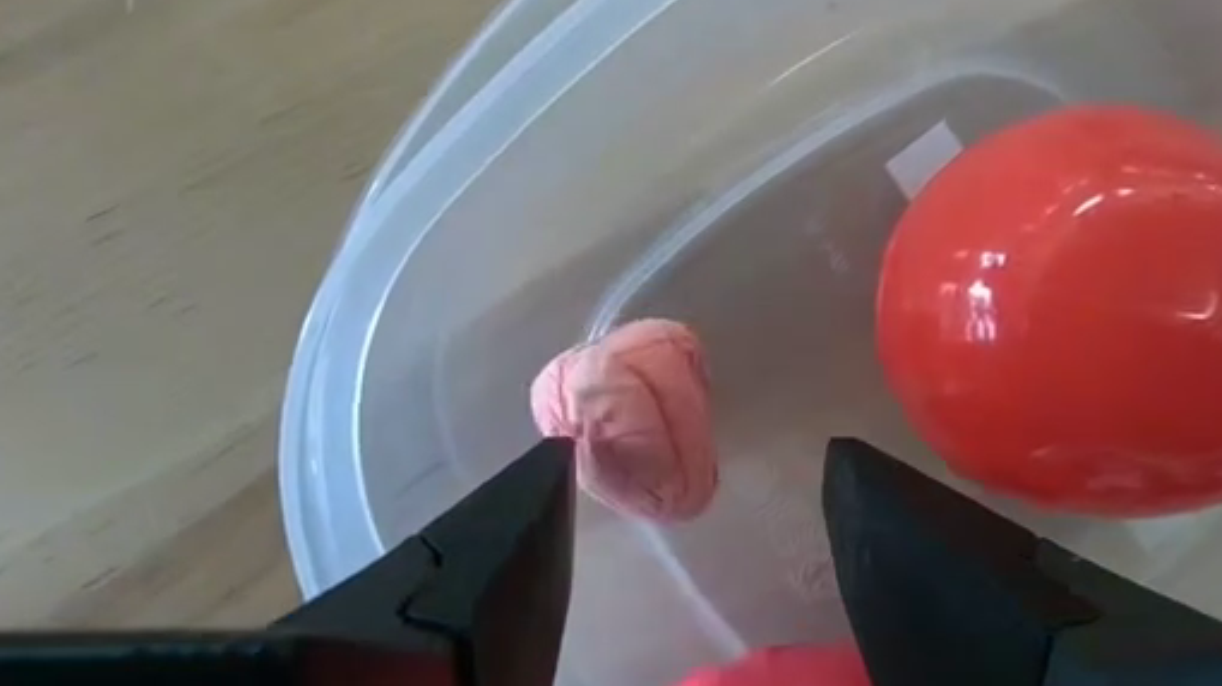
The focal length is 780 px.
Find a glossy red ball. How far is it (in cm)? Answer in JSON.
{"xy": [1110, 305], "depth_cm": 9.3}
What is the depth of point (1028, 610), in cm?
6.2
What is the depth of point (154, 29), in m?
0.120
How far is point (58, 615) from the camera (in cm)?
13.2
